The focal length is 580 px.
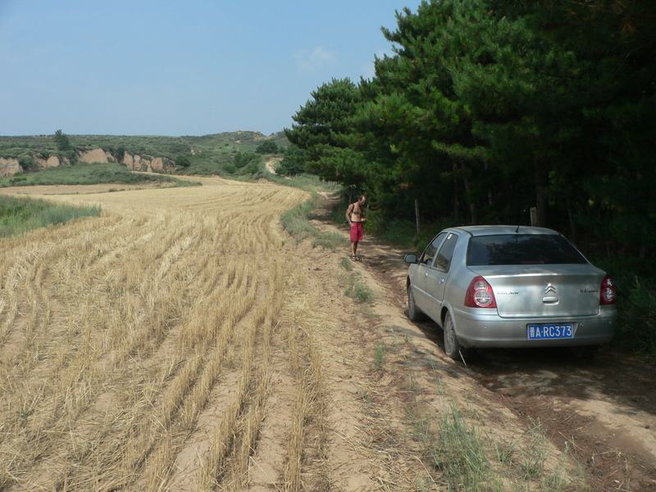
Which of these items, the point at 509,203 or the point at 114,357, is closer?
the point at 114,357

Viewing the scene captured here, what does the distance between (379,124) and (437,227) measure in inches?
218

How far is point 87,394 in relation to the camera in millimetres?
5340

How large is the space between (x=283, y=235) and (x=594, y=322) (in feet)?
54.5

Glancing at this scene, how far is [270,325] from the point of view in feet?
26.3

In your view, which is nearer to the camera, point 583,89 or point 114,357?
point 114,357

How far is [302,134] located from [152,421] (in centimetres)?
2806

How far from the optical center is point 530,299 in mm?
5895

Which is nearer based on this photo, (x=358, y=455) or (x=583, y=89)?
(x=358, y=455)

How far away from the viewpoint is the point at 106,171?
72.9 meters

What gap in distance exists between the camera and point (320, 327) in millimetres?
8086

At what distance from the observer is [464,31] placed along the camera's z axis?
12953mm

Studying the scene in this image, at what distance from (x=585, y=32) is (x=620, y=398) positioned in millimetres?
3960

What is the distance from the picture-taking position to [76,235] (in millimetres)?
17578

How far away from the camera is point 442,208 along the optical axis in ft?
68.4

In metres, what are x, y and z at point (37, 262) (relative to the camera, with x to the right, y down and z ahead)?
(-6.44, 0.37, 12.77)

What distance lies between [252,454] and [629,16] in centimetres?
549

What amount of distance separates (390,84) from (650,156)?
10.6 metres

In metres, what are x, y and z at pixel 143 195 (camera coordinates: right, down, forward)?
(-15.33, -4.20, 48.00)

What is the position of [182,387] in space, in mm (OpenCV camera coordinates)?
(-1383, 1344, 5477)

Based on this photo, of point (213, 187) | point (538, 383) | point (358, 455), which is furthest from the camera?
point (213, 187)

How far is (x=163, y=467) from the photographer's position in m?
3.97

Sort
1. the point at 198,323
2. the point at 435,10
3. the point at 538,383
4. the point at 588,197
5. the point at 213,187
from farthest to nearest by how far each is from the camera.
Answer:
the point at 213,187 > the point at 435,10 > the point at 588,197 > the point at 198,323 > the point at 538,383
